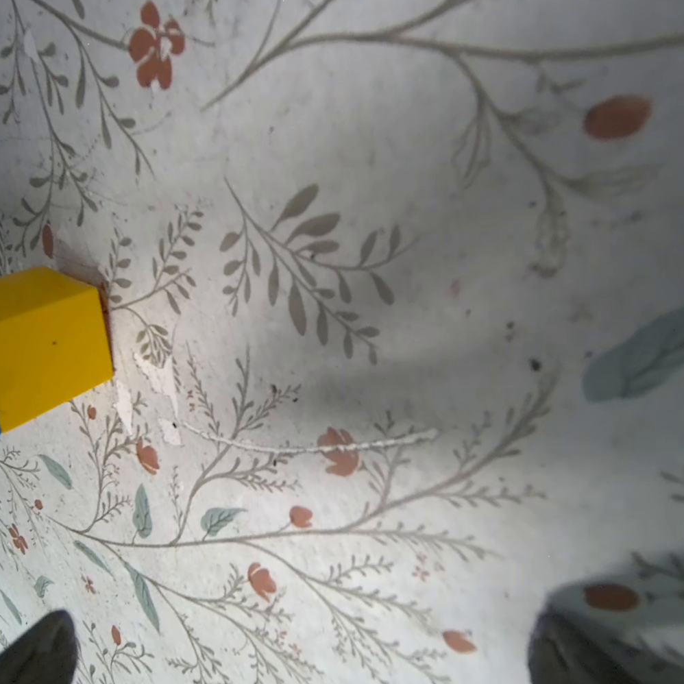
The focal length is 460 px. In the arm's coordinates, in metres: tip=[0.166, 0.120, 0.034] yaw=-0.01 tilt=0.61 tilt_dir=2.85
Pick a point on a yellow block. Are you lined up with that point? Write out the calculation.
Yellow block: pixel (27, 318)
Where the gripper would land, going straight down: (373, 557)
Gap right in the image ~ -0.101 m
Gap up in the image ~ 0.050 m
Image right, in the arm's axes = (cos(yaw), sin(yaw)) = (cos(-0.01), sin(-0.01)) = (1.000, -0.010)
Image up, in the arm's axes = (-sin(yaw), cos(yaw)) = (0.010, 1.000)
Move = gap right * image right + gap up * image up = -0.101 * (1.000, -0.010) + 0.050 * (0.010, 1.000) = (-0.101, 0.051) m
Goal = tip + move = (0.166, 0.120) + (-0.101, 0.051) = (0.065, 0.171) m
Distance to move = sqrt((-0.101)**2 + 0.051**2) = 0.113 m
Lined up (within 0.02 m)? 0.113 >= 0.02, so no
